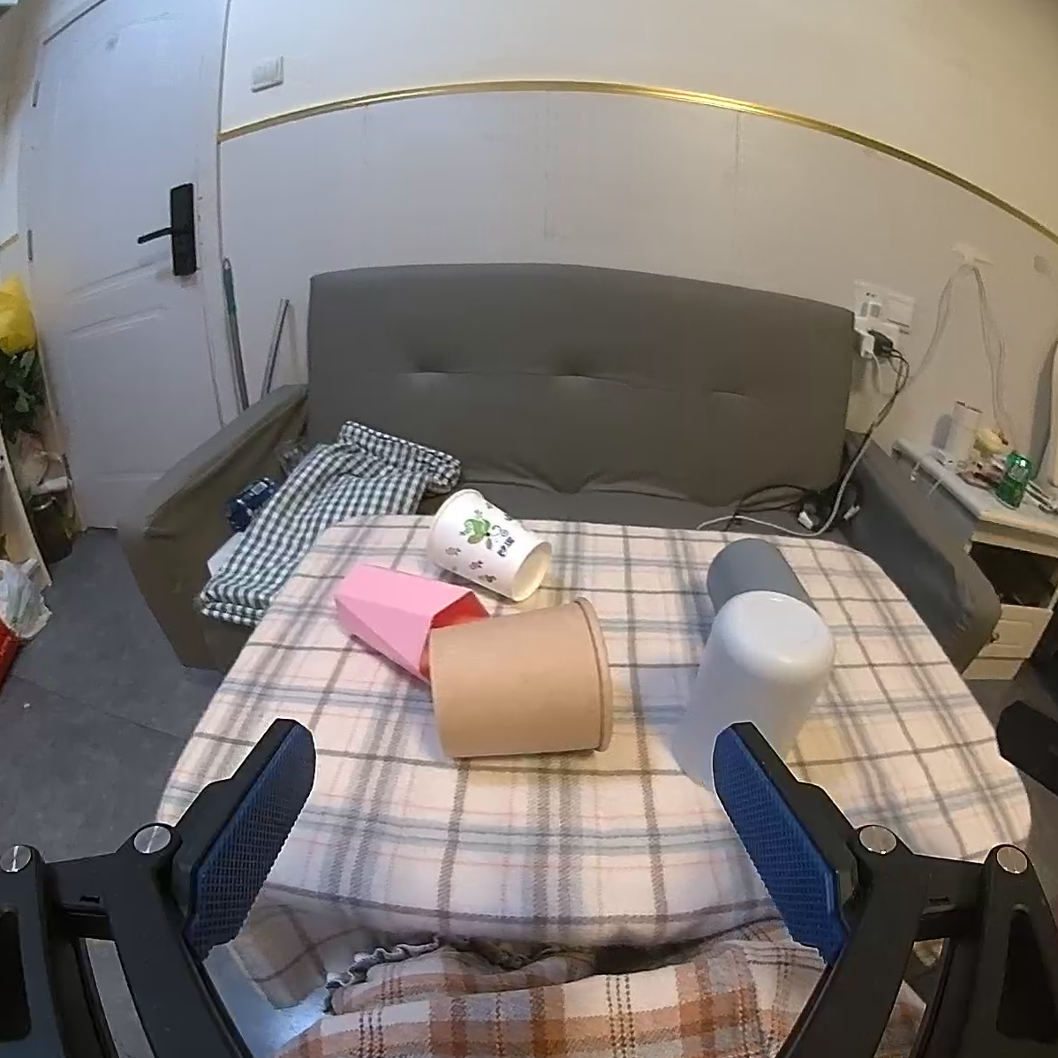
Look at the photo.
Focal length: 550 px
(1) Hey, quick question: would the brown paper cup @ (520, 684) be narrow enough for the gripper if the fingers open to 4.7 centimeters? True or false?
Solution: false
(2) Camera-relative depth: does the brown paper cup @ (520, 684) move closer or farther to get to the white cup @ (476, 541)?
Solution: farther
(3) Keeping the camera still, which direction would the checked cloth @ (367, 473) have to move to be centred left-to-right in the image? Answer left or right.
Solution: right
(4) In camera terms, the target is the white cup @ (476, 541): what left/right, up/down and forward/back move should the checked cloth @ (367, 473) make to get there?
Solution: 25.0 centimeters to the right, 17.3 centimeters down and 59.1 centimeters back
